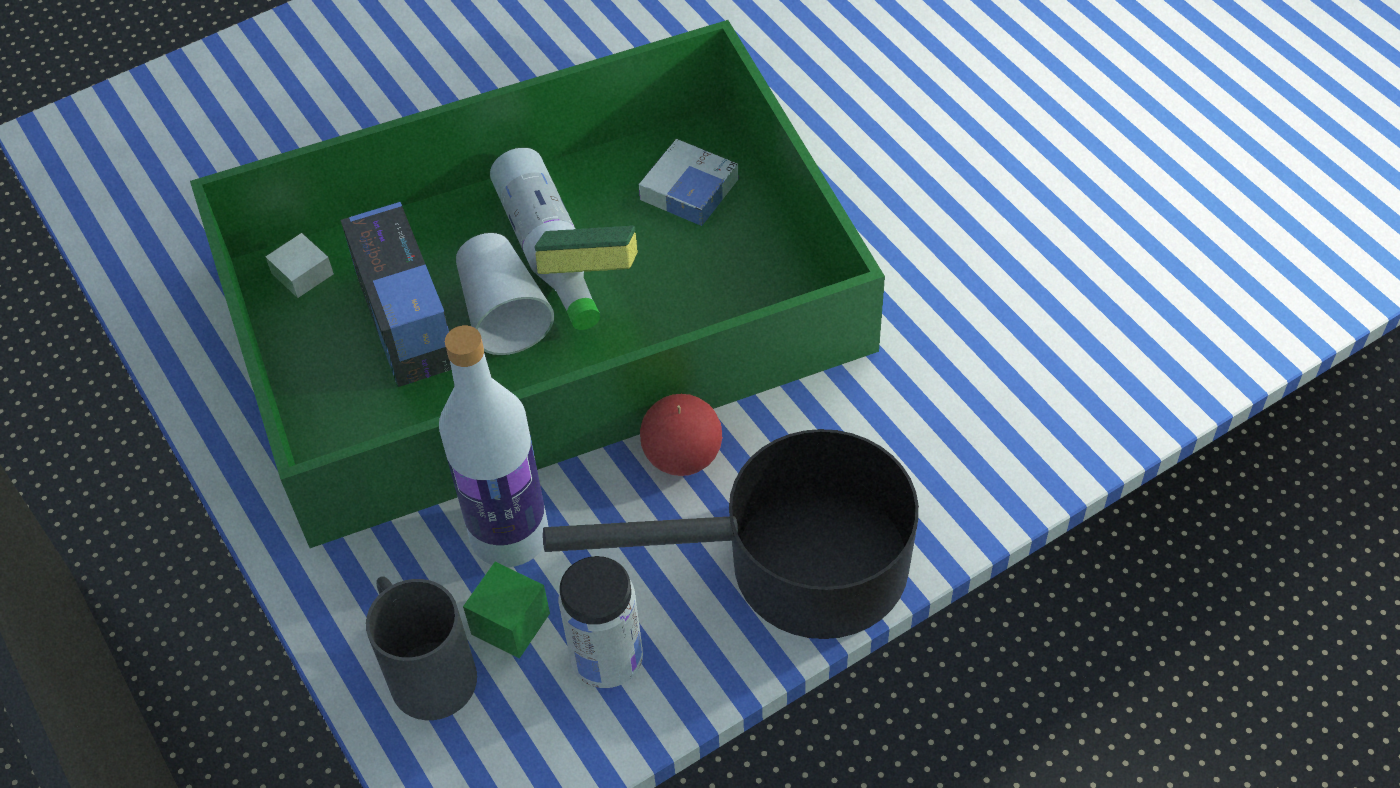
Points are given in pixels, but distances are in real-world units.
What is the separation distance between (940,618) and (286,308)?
1.146 m

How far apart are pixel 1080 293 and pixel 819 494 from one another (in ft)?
1.228

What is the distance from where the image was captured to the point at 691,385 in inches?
66.05

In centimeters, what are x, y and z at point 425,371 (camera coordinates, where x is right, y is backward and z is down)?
(-27.9, -174.6, -2.3)

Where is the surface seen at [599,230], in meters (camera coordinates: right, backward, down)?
(-0.102, -1.750, -0.167)

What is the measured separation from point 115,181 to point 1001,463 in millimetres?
1037

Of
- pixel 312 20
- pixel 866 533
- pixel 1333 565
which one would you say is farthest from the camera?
pixel 1333 565

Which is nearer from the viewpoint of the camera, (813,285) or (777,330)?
(777,330)

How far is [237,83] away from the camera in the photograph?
79.78 inches

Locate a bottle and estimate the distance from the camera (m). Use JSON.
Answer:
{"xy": [537, 216], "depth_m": 1.801}

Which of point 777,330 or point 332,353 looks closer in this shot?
point 777,330

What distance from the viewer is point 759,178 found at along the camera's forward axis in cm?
190.2

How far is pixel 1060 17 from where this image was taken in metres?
2.043

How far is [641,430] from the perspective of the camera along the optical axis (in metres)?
1.651

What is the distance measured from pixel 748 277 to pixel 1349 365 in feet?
4.538

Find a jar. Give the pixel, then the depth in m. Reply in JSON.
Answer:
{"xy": [600, 621], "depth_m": 1.445}

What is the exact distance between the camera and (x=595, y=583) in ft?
4.781

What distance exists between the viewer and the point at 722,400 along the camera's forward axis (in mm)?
1718

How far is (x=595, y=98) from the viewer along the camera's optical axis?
6.182 ft
